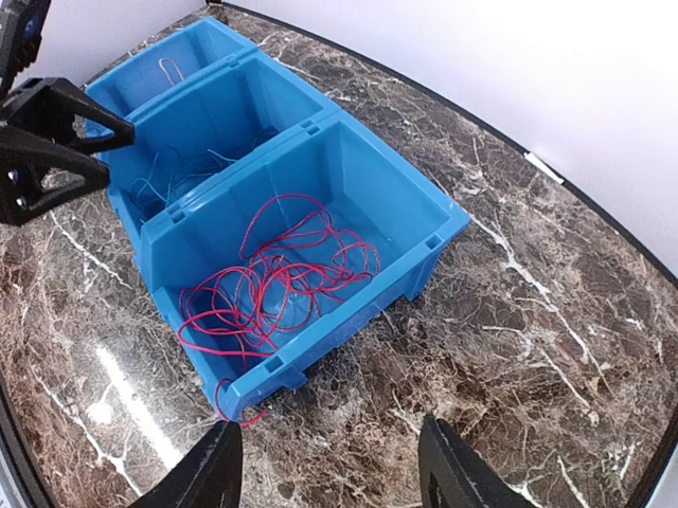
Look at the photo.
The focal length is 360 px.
Q: What distance separates point (325, 431) from the camera?
A. 11.7 inches
B. 7.8 inches
A: A
Q: What distance separates point (145, 205) from the camera?
A. 46.7 inches
B. 79.6 inches
C. 16.1 inches
D. 27.4 inches
A: C
Q: What distance separates point (41, 422) from the camera?
A. 22.4 inches
B. 6.4 inches
C. 12.0 inches
A: C
Q: What distance separates point (388, 224) from the camera?
A. 21.9 inches
B. 14.0 inches
A: B
Q: What distance separates point (589, 34) from the camera?
A. 10.3 inches
B. 16.2 inches
A: A
Q: What distance separates point (603, 163) from the camera?
A. 8.0 inches
B. 13.9 inches
C. 4.6 inches
A: B
